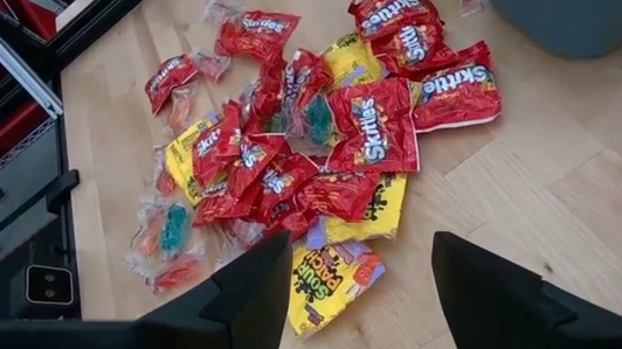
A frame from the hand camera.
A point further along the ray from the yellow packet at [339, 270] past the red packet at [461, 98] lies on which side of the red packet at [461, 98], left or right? right
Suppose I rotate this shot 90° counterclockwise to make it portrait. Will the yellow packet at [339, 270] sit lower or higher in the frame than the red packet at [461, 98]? lower
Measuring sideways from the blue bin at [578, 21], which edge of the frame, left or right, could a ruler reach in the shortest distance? right
